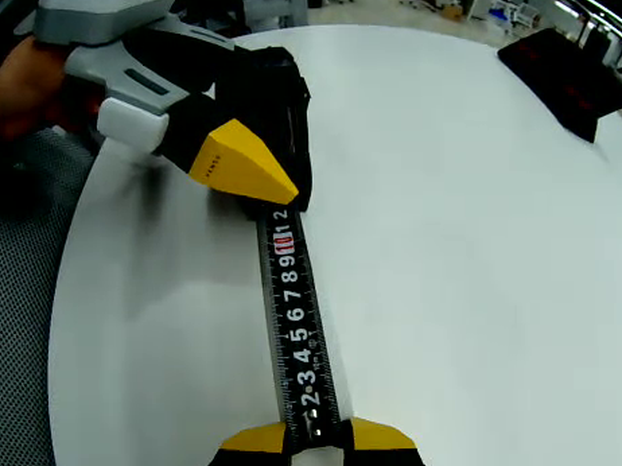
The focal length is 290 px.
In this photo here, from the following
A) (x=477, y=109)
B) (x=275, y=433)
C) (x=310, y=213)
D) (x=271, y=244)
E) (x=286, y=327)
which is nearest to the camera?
(x=275, y=433)

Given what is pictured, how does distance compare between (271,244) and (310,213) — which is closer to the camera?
(271,244)

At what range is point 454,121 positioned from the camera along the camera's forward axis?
0.230 meters

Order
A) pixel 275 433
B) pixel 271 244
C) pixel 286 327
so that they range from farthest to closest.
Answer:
pixel 271 244
pixel 286 327
pixel 275 433

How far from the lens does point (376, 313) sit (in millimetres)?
141

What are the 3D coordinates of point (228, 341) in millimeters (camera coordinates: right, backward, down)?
(-44, -136, 55)

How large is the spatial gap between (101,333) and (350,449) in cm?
16.3

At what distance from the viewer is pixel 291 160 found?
0.481 feet

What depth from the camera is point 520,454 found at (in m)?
0.091

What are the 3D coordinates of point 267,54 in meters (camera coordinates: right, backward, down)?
(-0.025, -0.140, -0.104)

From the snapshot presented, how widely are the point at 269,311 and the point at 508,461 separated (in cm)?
16.0

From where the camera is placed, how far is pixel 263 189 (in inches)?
5.17

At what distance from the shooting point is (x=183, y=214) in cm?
18.1

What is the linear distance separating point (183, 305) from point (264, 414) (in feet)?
0.247

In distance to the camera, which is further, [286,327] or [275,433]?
[286,327]

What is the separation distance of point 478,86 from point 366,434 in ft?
1.232

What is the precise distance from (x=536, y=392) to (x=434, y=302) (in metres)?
0.092

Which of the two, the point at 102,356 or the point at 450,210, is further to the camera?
the point at 450,210

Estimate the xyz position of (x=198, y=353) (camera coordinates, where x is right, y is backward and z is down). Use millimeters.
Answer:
(-60, -133, 62)

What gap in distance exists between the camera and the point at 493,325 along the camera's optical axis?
5.28 inches

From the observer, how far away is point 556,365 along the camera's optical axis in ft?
0.381

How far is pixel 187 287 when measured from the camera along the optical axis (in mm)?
153

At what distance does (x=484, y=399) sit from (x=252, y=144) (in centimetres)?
17.5
